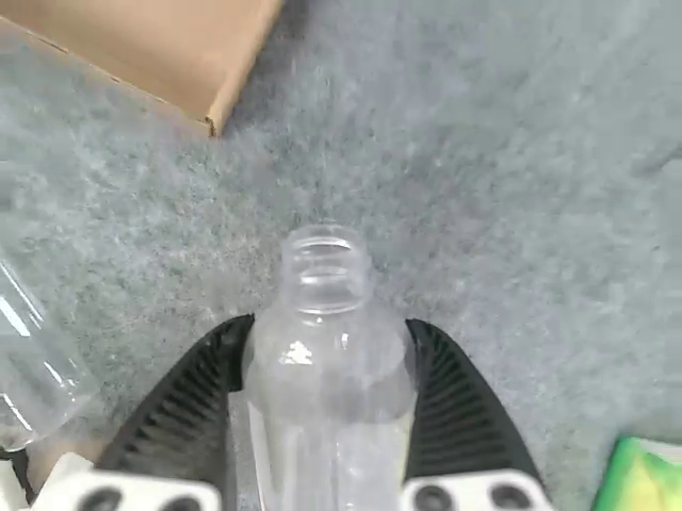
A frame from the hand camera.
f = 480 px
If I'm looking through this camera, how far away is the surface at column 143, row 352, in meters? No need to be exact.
Looks like 0.23 meters.
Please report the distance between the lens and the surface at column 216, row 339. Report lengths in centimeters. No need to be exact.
Estimated at 12 centimeters.
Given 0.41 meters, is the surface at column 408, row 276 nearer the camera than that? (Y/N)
Y
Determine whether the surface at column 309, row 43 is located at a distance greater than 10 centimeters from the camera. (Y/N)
Y
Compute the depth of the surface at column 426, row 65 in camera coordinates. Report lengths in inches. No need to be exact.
Maybe 10 inches.
